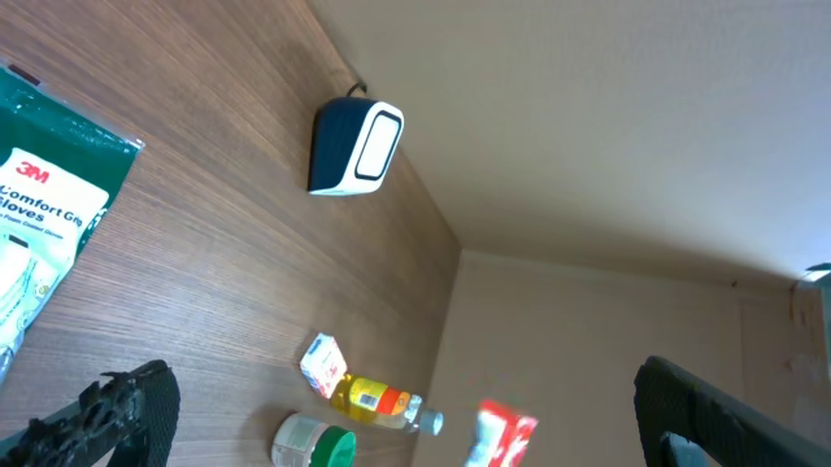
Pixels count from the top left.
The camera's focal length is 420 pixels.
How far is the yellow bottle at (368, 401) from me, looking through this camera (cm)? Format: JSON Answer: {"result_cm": 60.6}
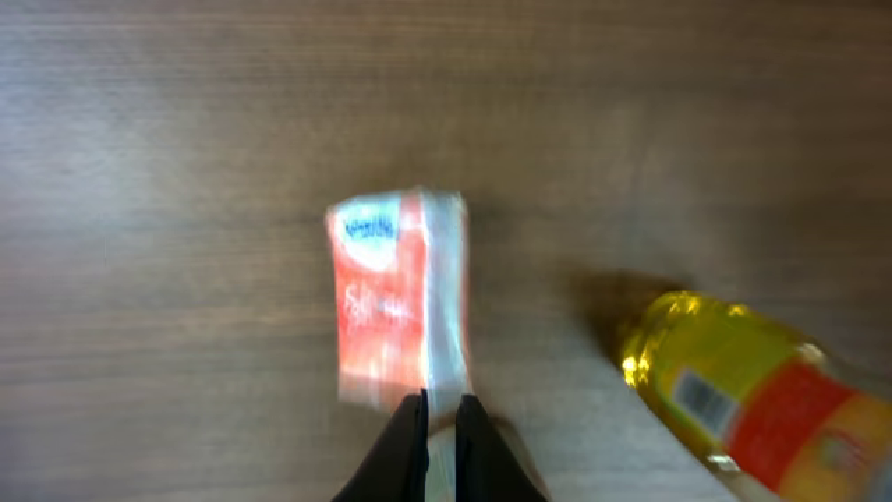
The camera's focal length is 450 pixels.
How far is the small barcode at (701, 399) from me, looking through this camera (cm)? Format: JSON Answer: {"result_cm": 17.7}
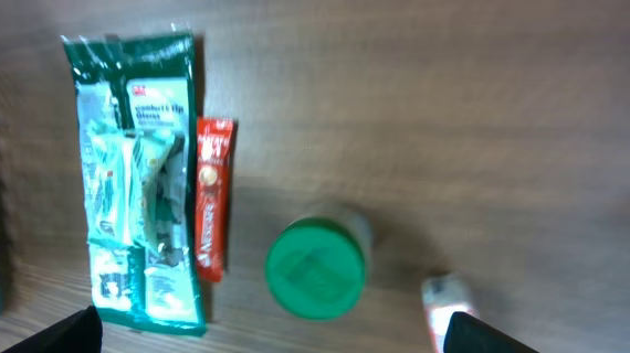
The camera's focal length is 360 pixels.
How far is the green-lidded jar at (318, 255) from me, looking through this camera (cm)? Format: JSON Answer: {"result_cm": 22.8}
